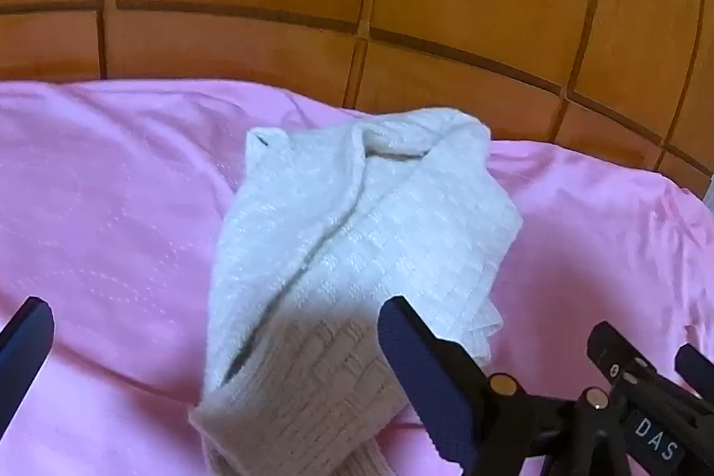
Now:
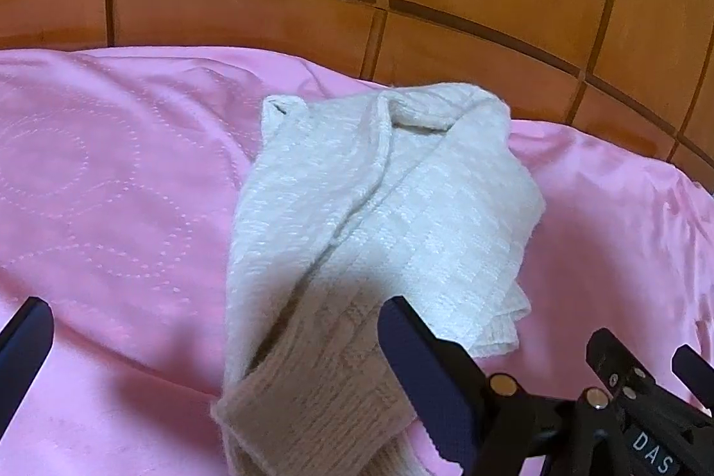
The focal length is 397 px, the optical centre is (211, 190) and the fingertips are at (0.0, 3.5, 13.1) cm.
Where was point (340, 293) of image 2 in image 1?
[309, 312]
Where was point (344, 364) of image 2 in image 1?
[313, 377]
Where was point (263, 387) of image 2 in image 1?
[236, 397]
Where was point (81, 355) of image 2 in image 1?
[75, 371]
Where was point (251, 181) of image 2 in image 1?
[233, 211]
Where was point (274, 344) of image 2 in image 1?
[247, 358]
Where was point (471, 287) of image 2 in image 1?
[442, 306]
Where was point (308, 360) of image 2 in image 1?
[279, 373]
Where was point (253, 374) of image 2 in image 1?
[227, 385]
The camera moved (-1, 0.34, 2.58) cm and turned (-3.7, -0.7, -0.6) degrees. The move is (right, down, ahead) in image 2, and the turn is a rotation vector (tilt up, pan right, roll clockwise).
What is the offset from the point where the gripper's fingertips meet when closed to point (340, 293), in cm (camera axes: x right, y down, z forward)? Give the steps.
Match in image 1: (309, 312)
Lens distortion: small
Corrected for the turn = (309, 312) rotated by (3.7, 0.7, 0.6) degrees = (311, 286)
Disparity in x = 311 - 340 = -29 px
Pixels from centre = 311 - 211 = 100 px
Depth = (focal length × move right - pixels from centre × move ahead) / disparity = (397 × (-1) - 100 × 2.58) / (-29) = (-397 - 258) / (-29) = -655 / (-29) = 22.6 cm
Right of the camera ≈ 7.8 cm
Down from the camera ≈ 6.2 cm
Offset = (right, down, depth) - fingertips = (7.8, 6.2, 22.6) - (0.0, 3.5, 13.1) = (7.8, 2.7, 9.5) cm
Would closing now pinch that exact spot? no
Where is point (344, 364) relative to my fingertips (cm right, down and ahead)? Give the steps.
Match in image 1: (313, 377)
Lens distortion: too large to triangulate
Depth by eye ≈ 18.7 cm
Right of the camera ≈ 7.0 cm
Down from the camera ≈ 9.2 cm
Offset = (right, down, depth) - fingertips = (7.0, 9.2, 18.7) - (0.0, 3.5, 13.1) = (7.0, 5.7, 5.6) cm
Would closing now pinch that exact spot? no
